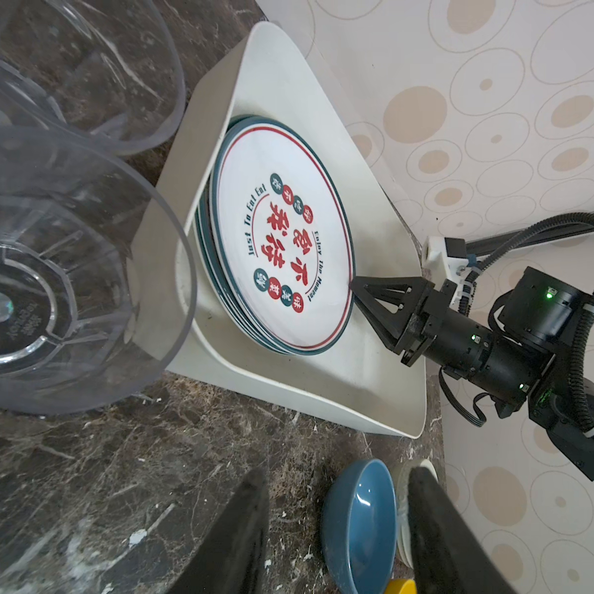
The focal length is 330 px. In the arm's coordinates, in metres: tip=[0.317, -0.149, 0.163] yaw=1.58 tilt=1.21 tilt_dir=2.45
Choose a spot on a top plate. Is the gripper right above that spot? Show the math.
Top plate: at (276, 211)
Spot straight below the gripper: (66, 461)
Error right in the picture ≈ 0.114 m
Error up in the picture ≈ 0.188 m
Picture right, in the arm's axes = (cos(yaw), sin(yaw)) = (cos(1.58), sin(1.58)) = (-0.009, 1.000)
Picture up, in the arm's axes = (-sin(yaw), cos(yaw)) = (-1.000, -0.009)
Move = error right * picture right + error up * picture up = 0.114 * (-0.009, 1.000) + 0.188 * (-1.000, -0.009) = (-0.189, 0.112) m
Target = tip + move = (0.317, -0.149) + (-0.189, 0.112) = (0.128, -0.037) m
Distance to move = sqrt((-0.189)^2 + 0.112^2) = 0.220 m
Lined up (within 0.02 m)? 0.220 >= 0.02, so no
